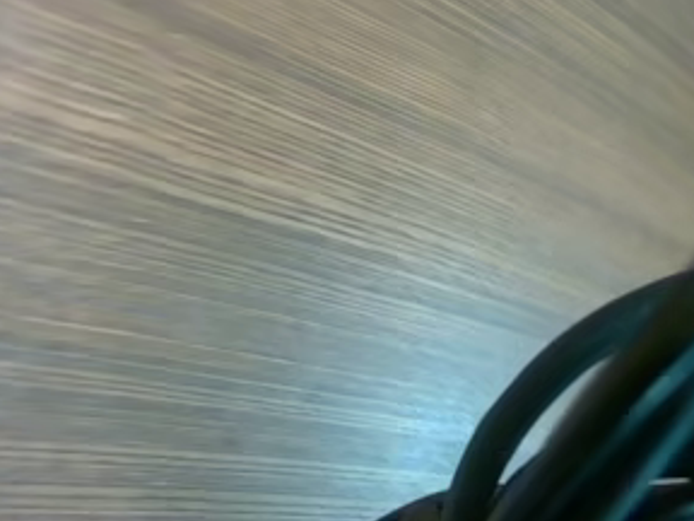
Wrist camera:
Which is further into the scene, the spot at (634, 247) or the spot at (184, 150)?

the spot at (634, 247)

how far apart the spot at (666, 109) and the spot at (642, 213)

6.1 cm

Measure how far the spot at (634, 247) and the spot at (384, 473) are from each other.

17.8 cm

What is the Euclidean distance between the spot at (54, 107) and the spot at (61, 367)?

7.5 cm

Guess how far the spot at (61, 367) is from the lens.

24.0 cm

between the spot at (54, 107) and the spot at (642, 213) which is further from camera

the spot at (642, 213)

